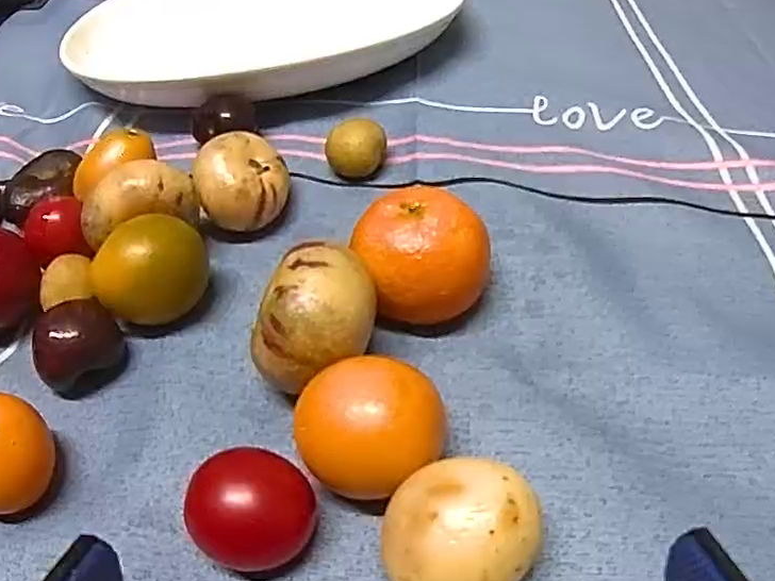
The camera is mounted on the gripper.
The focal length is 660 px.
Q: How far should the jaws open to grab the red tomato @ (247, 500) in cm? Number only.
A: 3.3
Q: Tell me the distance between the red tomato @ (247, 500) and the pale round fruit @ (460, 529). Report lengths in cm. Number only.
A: 5.2
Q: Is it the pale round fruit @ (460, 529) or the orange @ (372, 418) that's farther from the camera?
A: orange
